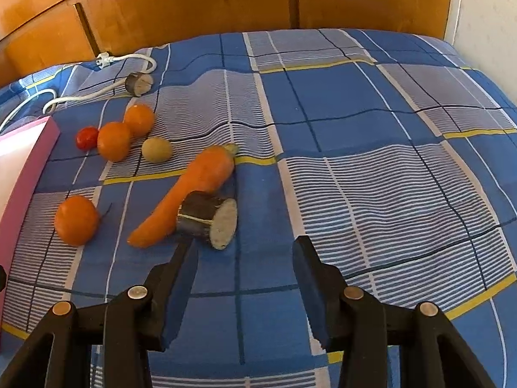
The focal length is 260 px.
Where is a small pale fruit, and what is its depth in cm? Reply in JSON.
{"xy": [156, 149], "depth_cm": 22.4}
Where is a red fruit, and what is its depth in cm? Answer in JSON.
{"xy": [87, 137], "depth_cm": 25.4}
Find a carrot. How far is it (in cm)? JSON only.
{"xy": [208, 171], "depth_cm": 18.8}
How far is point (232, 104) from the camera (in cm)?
26.6
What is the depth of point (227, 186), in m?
0.202
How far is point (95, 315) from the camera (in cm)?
6.5
